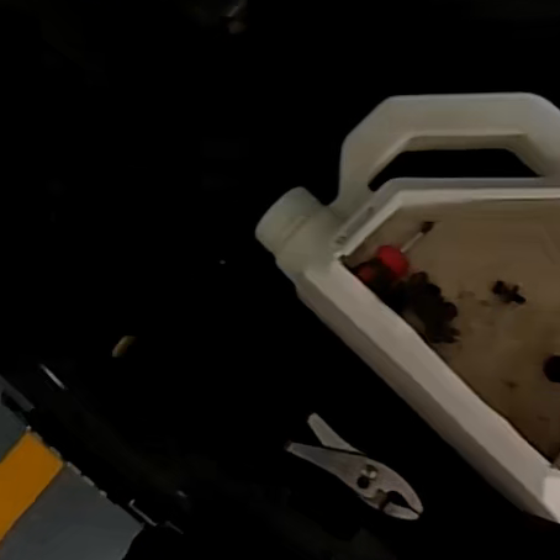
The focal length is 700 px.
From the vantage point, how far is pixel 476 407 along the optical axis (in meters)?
0.41

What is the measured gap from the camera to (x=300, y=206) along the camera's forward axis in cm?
46.4

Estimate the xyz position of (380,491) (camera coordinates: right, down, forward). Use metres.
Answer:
(0.073, 0.155, 0.502)

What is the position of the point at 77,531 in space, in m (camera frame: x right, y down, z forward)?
(-0.403, 0.500, 1.342)

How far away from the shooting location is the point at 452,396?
0.41m

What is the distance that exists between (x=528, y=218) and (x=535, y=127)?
0.08 metres

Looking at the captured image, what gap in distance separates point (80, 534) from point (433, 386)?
44.74 inches

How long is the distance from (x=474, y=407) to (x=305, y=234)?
6.00 inches

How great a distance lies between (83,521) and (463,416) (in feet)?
3.73

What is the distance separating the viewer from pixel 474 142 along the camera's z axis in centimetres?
49.6

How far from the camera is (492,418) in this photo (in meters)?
0.41

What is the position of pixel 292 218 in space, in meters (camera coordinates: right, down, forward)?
(0.008, -0.039, 0.465)

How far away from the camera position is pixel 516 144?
495 mm

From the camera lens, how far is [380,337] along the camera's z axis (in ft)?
1.39

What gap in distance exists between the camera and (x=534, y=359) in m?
0.51

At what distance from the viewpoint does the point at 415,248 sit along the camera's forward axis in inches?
20.71
